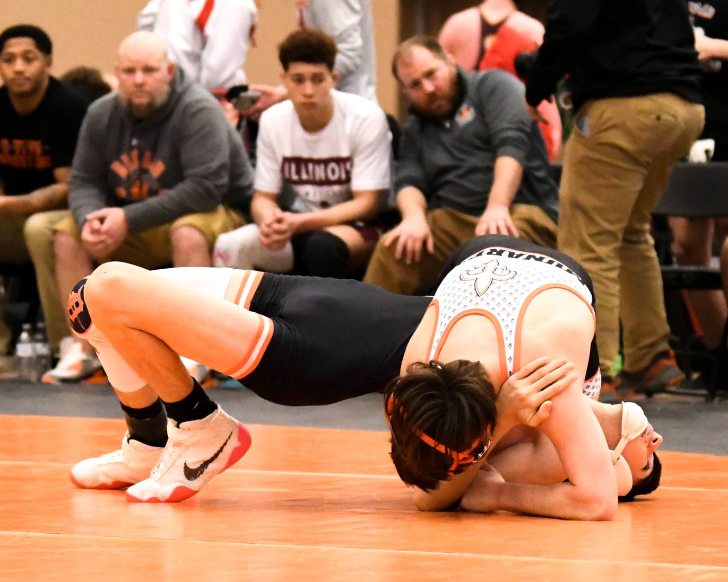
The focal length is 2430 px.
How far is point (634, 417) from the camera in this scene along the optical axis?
5.72 meters

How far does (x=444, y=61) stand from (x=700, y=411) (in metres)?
2.20

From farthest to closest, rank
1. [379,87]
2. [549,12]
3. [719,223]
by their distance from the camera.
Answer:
[379,87]
[719,223]
[549,12]

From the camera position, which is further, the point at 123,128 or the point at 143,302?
the point at 123,128

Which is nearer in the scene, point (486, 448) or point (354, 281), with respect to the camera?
point (486, 448)

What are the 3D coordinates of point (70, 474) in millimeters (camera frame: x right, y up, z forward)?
(-767, -479, 6347)

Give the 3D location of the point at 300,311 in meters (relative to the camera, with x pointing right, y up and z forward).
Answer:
(-0.15, -0.05, 5.66)

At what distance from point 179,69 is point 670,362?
10.0 feet

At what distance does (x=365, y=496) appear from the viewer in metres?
6.01

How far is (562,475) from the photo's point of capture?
5.64 metres

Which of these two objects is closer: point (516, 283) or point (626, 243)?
point (516, 283)

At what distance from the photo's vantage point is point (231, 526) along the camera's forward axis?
5117 millimetres

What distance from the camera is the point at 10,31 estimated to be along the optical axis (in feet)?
40.3

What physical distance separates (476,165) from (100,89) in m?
3.86

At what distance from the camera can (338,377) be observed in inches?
223

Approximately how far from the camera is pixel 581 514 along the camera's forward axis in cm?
525

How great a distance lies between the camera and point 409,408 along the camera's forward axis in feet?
15.8

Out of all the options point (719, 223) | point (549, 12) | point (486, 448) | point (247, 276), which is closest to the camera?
point (486, 448)

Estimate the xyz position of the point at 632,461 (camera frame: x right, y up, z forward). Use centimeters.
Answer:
(64, -41, 582)

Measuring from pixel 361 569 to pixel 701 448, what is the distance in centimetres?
373

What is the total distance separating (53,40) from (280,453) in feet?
38.1

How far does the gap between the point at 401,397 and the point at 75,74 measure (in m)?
9.52

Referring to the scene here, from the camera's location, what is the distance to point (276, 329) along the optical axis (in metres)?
5.54
